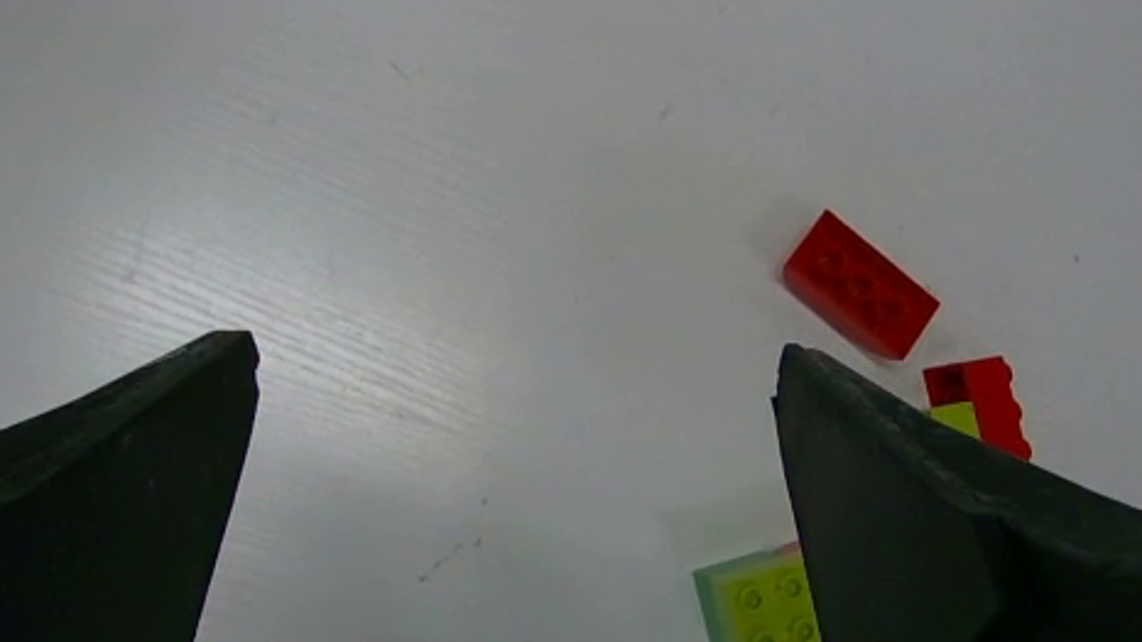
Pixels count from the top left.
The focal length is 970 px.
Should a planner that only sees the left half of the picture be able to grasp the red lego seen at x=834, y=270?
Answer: No
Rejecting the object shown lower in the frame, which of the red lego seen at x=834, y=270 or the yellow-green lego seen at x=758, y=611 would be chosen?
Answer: The red lego
